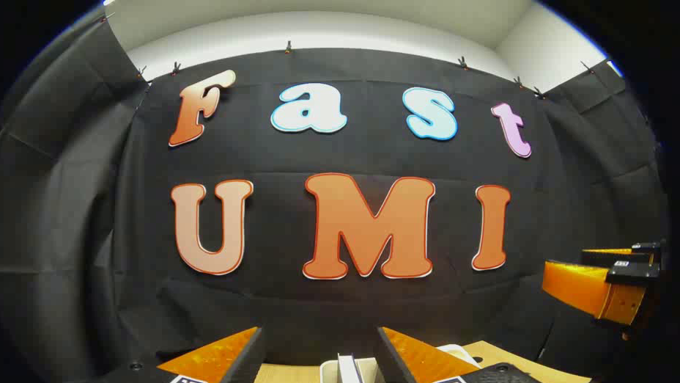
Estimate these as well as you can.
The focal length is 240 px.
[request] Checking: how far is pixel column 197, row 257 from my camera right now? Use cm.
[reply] I'd estimate 58.0 centimetres.
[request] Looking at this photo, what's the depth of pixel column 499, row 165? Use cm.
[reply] The depth is 70.4 centimetres.
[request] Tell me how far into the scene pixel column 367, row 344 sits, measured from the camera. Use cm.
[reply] About 58.8 centimetres from the camera.
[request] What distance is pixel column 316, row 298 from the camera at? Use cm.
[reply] Close to 58.2 centimetres.
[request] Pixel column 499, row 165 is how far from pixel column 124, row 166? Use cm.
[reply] It comes to 135.5 centimetres.
